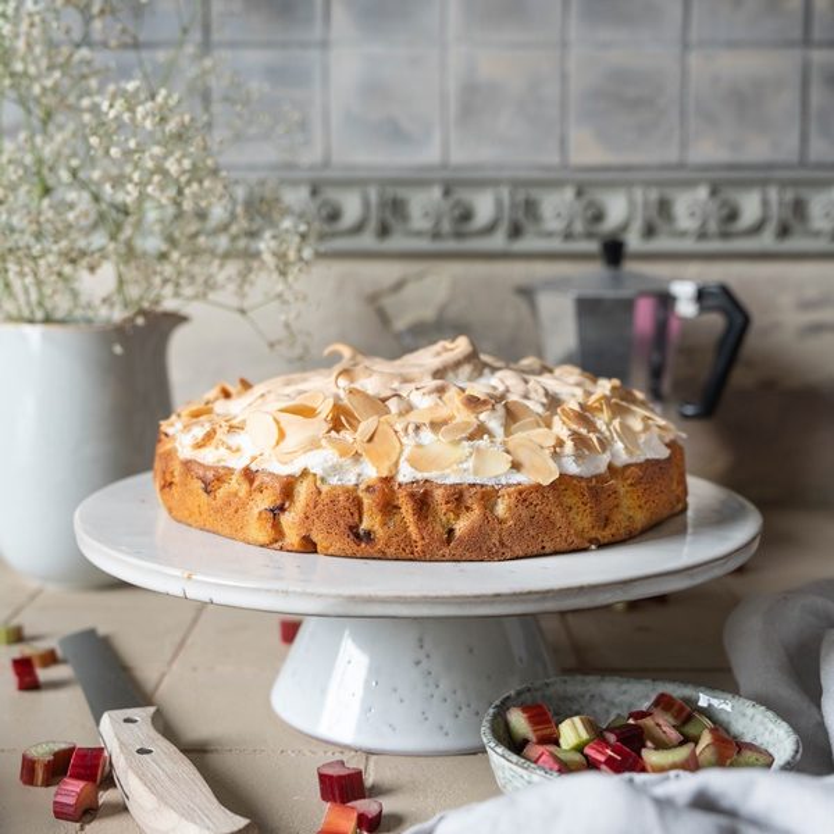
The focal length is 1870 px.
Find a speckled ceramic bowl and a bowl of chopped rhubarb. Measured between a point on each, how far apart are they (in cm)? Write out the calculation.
Speckled ceramic bowl: at (620, 702), depth ~ 83.6 cm
Bowl of chopped rhubarb: at (628, 730), depth ~ 78.9 cm
Difference in the image plane ~ 0.5 cm
Depth difference = 83.6 - 78.9 = 4.7 cm
Total distance = sqrt(difference in the image plane**2 + depth difference**2) = sqrt(0.5**2 + 4.7**2) = 4.7 cm
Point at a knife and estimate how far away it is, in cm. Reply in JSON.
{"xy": [143, 749], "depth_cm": 80.3}
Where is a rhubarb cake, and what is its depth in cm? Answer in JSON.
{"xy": [421, 458], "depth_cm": 83.5}
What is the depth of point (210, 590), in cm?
80.2
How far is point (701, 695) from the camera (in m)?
0.821
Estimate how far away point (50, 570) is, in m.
1.138
